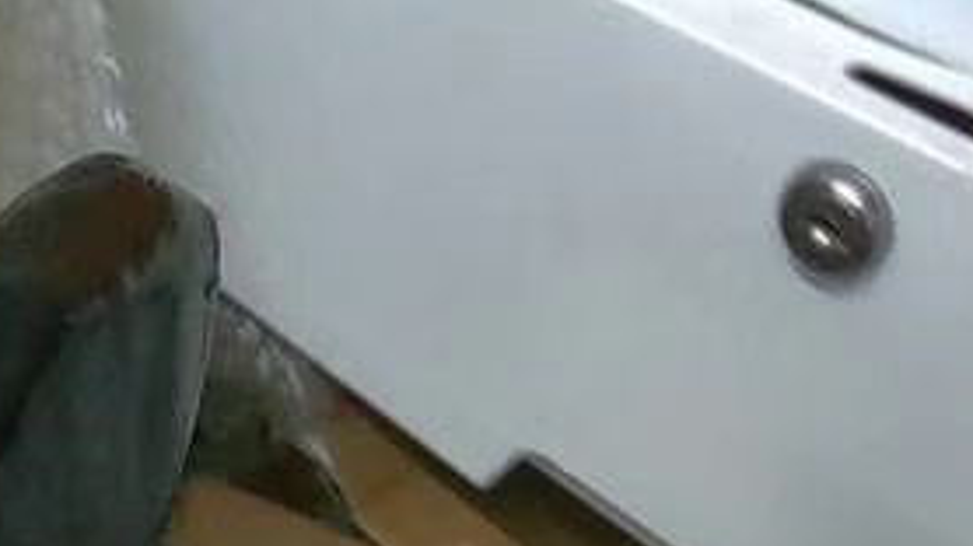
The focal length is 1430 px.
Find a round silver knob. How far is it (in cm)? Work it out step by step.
Position in the image: (834, 222)
Edges: (796, 175), (870, 267)
Size in the image = √((870 - 796)² + (267 - 175)²) = 118 px
Actual size ≈ 2.0 cm
Distance = focal length · actual size / size in the image = 1430 · 2.0 / 118 = 24.2 cm
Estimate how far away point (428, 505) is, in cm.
42.9
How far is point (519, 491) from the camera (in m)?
0.419
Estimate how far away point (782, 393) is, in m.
0.267
